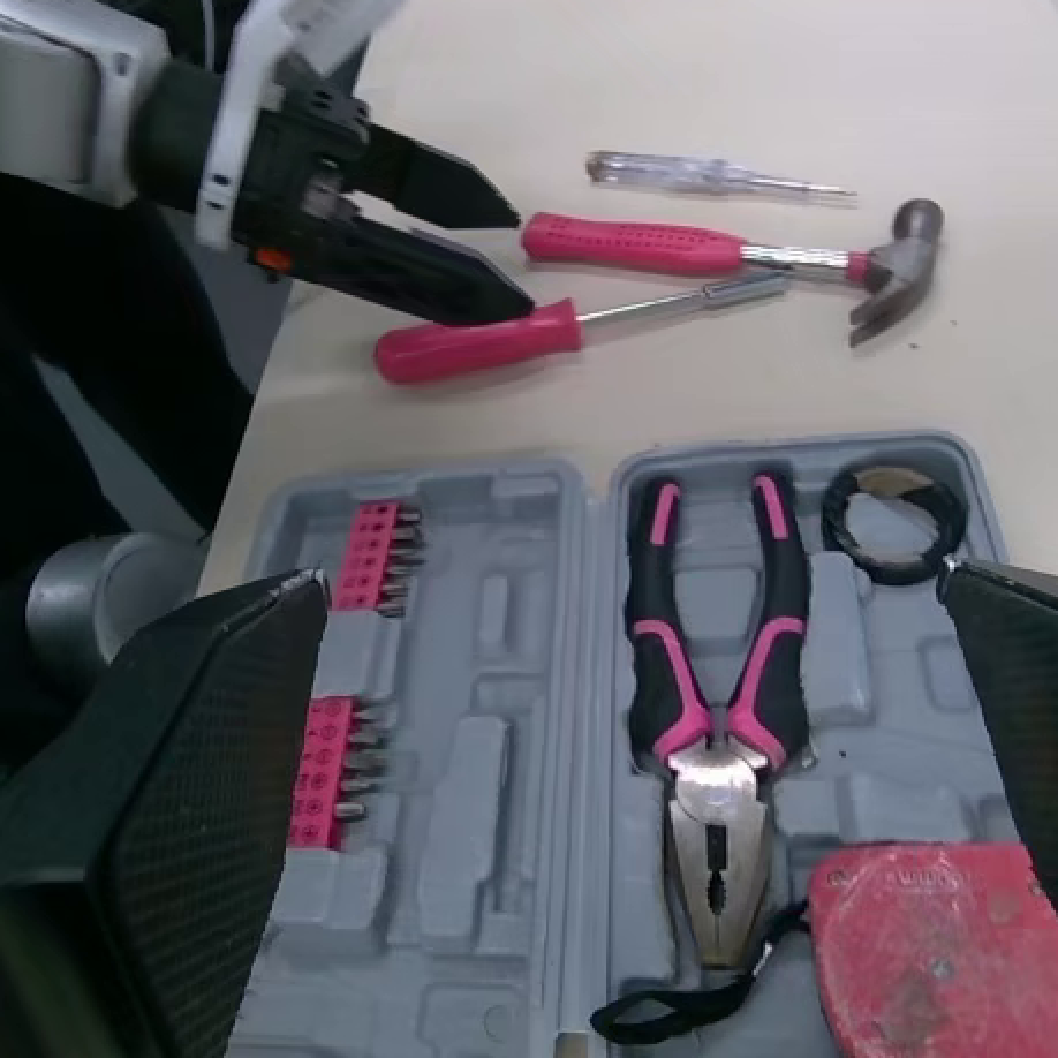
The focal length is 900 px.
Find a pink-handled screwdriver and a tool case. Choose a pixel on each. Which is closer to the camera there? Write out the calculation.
Pink-handled screwdriver: pixel (422, 353), depth ≈ 38.0 cm
Tool case: pixel (494, 902), depth ≈ 25.1 cm
Compare the depths: 25.1 < 38.0
Answer: tool case
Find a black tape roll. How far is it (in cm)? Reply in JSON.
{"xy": [895, 482], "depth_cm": 30.1}
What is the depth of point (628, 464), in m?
0.33
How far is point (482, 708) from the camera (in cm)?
28.9
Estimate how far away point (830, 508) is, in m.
0.30
